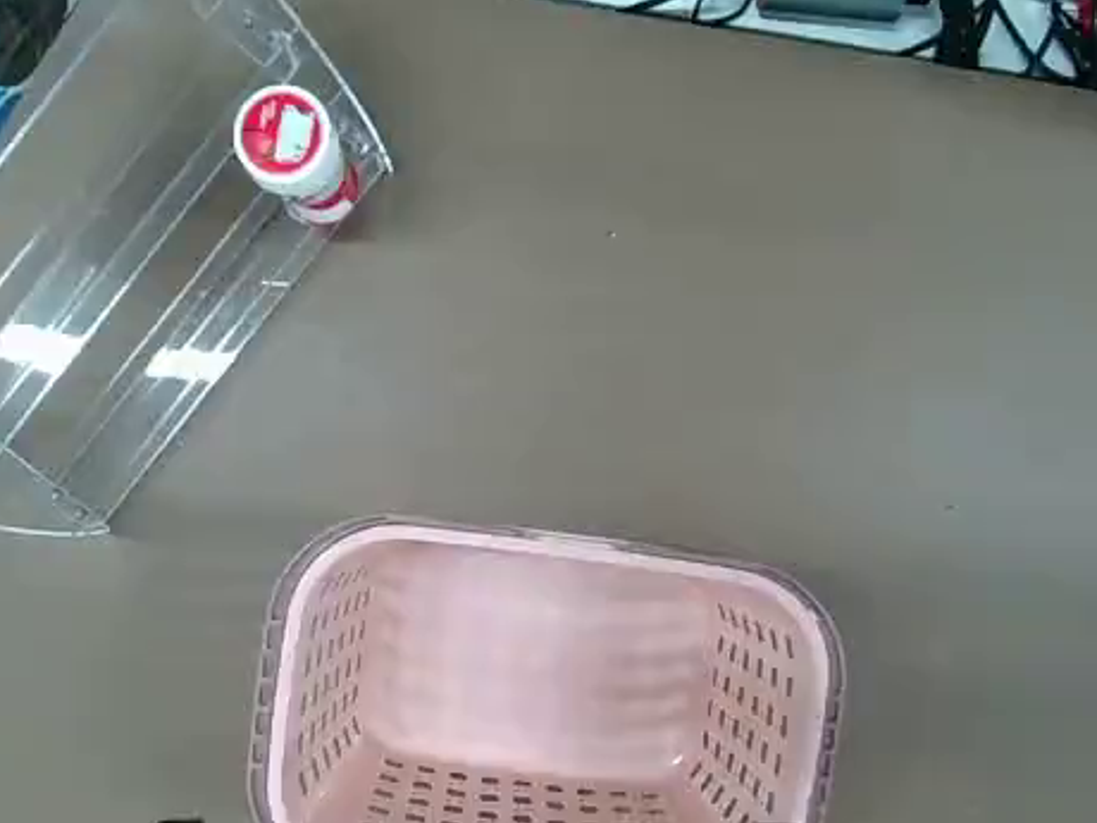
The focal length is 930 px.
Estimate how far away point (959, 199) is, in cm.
63.7
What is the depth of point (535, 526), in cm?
64.6
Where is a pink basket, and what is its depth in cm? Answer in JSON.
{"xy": [532, 721], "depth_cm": 65.0}
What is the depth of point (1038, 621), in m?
0.662
